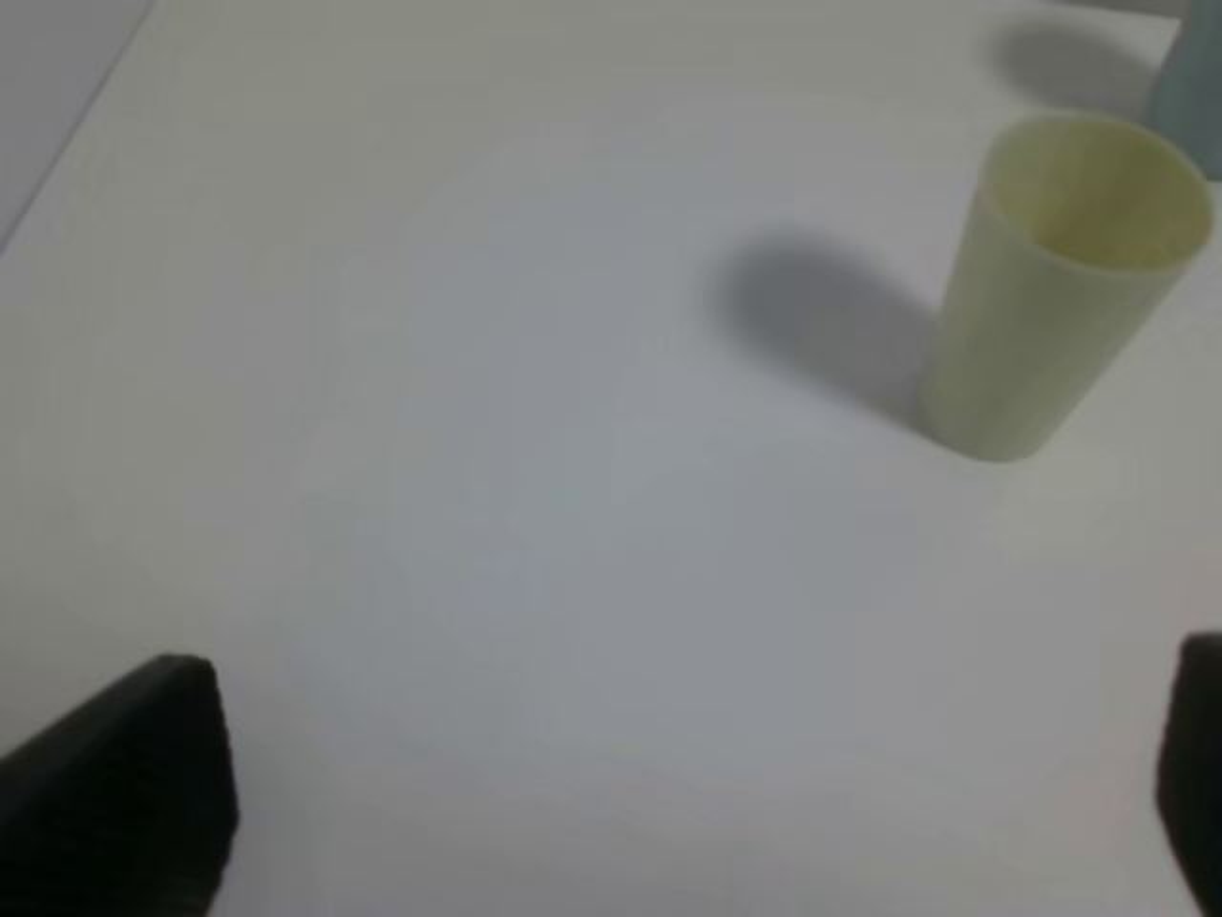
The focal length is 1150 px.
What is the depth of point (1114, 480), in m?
0.389
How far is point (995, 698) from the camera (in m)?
0.335
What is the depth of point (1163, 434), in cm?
40.4
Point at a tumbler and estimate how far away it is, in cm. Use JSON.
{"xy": [1054, 285], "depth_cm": 30.8}
